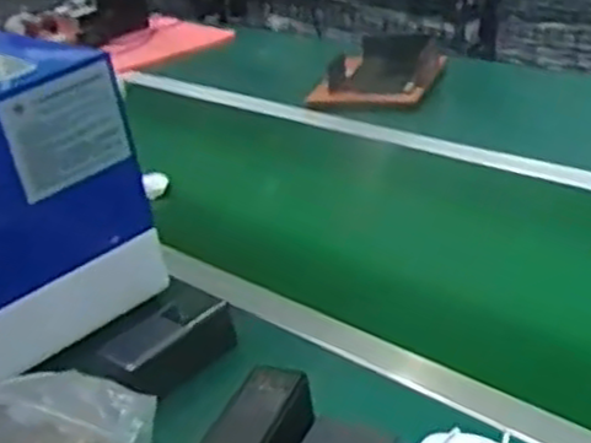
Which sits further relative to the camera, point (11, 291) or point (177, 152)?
point (177, 152)

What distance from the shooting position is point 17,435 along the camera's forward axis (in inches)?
27.12

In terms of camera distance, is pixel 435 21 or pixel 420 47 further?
pixel 435 21

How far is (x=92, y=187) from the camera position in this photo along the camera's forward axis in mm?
810

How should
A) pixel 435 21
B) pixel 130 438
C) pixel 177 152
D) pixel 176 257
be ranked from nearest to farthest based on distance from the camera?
pixel 130 438
pixel 176 257
pixel 177 152
pixel 435 21

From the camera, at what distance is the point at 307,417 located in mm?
688

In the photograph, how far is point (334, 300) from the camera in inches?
57.54

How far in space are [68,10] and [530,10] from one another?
58.73 inches

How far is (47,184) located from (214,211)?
485 mm

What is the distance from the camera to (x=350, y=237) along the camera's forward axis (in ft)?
4.785

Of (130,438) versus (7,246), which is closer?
(130,438)

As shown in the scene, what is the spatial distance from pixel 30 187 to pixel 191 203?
45.3cm

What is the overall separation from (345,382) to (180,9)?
80.49 inches

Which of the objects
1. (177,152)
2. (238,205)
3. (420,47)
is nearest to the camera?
(177,152)

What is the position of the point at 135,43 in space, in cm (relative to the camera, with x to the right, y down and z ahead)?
(-29.6, -32.9, 167.3)

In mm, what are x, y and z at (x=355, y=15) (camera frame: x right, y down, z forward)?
(180, -615, 2714)

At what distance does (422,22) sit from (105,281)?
5.908 feet

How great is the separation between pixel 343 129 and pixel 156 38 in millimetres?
519

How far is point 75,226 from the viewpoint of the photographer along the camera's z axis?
81.0cm

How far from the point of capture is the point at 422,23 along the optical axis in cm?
248.0

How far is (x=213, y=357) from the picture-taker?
0.813m

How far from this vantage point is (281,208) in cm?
134.9

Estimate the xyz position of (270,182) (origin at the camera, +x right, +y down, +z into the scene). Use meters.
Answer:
(-0.036, -0.057, 1.317)
